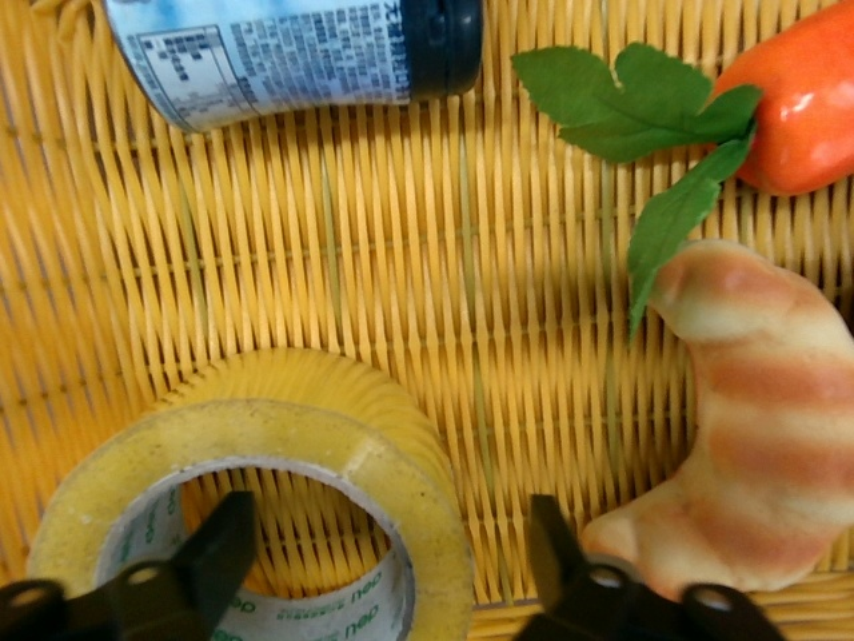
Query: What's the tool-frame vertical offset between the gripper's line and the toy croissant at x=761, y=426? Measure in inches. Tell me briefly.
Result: Around 1.3 inches up, I think.
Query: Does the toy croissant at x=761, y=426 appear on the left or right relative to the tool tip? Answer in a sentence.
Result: For the toy croissant at x=761, y=426, it's right.
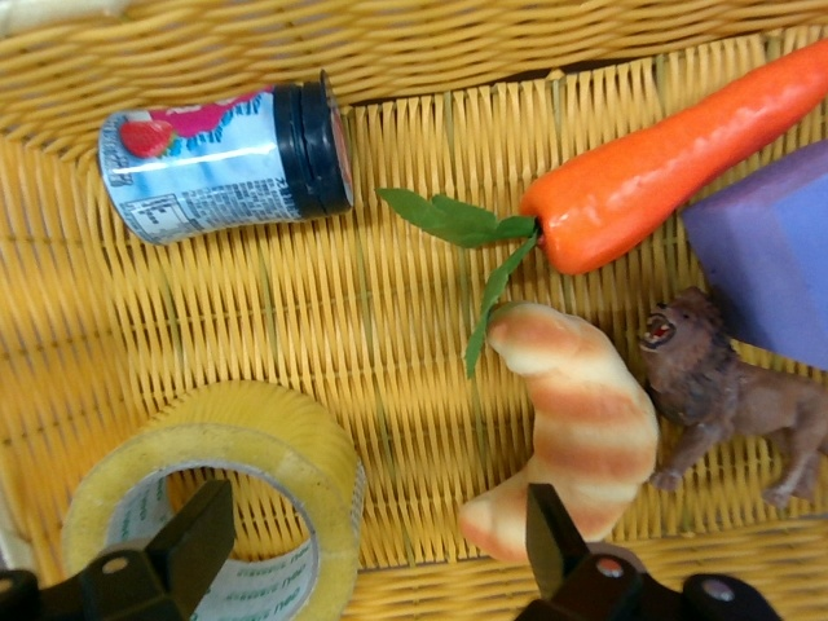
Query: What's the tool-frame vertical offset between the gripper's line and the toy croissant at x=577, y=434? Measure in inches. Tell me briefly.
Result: Around 0.4 inches up, I think.
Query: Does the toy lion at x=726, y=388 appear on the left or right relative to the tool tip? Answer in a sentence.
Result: For the toy lion at x=726, y=388, it's right.
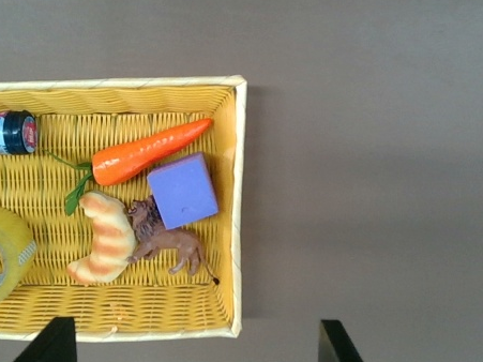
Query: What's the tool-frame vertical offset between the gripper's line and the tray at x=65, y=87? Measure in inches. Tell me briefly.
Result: Around 4.7 inches up, I think.
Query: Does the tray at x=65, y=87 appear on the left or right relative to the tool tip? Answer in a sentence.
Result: For the tray at x=65, y=87, it's left.
